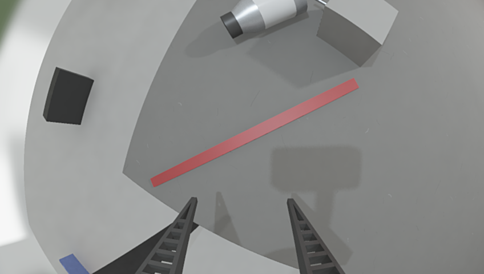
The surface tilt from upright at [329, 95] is 90 degrees.
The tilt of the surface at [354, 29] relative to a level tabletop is 90 degrees.
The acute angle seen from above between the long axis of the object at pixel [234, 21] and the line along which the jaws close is 27 degrees.
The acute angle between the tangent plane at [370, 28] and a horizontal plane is 0 degrees.
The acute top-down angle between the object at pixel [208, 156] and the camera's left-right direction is 25 degrees.
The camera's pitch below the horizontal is 78 degrees.
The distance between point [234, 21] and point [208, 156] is 5.8 inches.
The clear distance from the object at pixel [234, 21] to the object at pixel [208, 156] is 3.6 inches.
